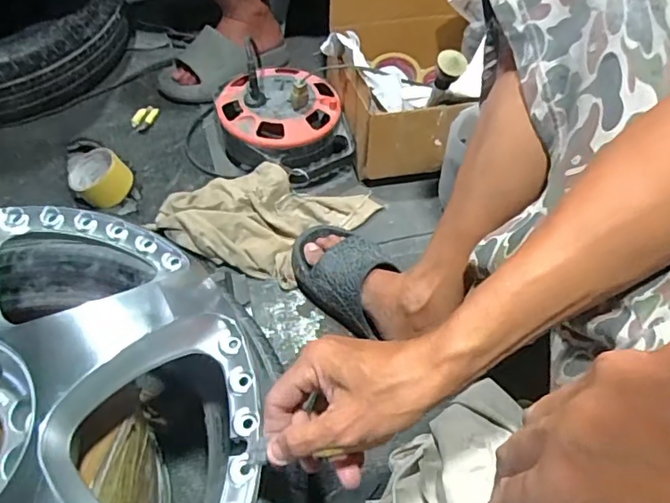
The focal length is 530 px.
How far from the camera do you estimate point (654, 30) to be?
405 millimetres

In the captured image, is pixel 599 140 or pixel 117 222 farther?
pixel 117 222

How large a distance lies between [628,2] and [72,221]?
0.507 metres

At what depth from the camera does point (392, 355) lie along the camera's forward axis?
34.6 centimetres

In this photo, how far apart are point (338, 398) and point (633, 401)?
240 millimetres

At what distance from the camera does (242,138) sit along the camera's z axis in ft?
2.804

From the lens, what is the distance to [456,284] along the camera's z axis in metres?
0.592

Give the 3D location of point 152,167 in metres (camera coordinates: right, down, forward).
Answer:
(-0.308, -0.142, 0.896)

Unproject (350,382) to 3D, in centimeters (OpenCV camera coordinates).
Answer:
(1.0, 8.4, 34.2)

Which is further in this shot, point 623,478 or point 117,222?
point 117,222

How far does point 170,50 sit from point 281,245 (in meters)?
0.622

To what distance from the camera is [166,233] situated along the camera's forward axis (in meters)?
0.791

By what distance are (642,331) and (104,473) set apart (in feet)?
1.293

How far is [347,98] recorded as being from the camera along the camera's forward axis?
0.904 metres

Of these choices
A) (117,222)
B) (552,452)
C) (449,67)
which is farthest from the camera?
(449,67)

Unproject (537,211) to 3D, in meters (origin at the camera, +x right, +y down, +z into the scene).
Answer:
(0.185, -0.036, 0.487)

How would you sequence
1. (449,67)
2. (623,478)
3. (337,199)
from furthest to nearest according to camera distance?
(337,199)
(449,67)
(623,478)

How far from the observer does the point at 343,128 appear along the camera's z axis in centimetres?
90.6

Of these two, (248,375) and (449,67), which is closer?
(248,375)

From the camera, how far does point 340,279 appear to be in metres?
0.681

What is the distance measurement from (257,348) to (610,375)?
1.359ft

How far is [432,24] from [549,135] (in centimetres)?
57.5

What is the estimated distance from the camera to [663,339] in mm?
302
